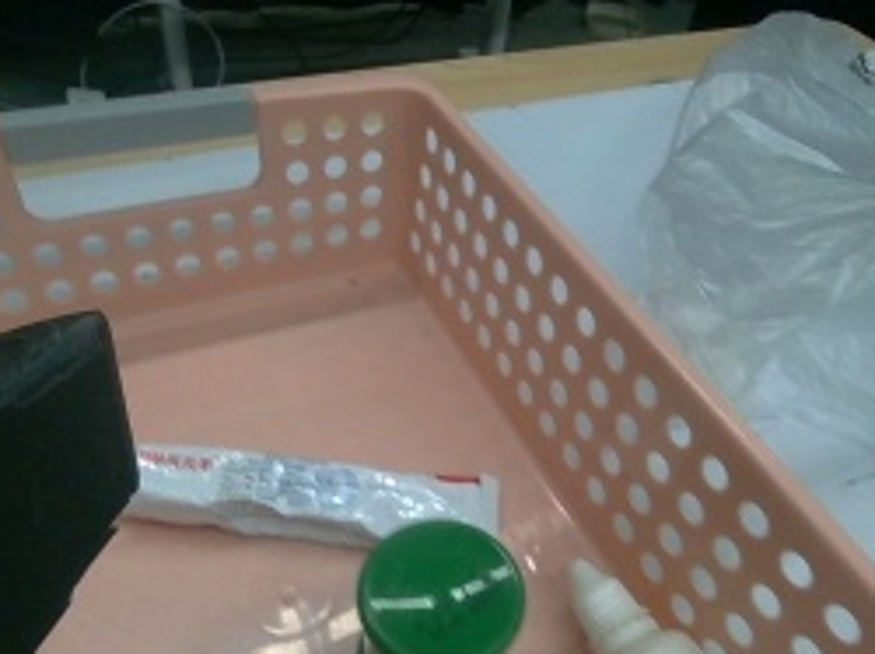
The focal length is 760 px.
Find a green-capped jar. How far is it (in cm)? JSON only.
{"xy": [439, 589], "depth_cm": 17.6}
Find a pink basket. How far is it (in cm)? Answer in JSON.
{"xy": [358, 306], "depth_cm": 31.3}
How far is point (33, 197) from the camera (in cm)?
32.7
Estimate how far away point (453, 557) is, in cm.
18.0
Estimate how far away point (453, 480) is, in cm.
25.2
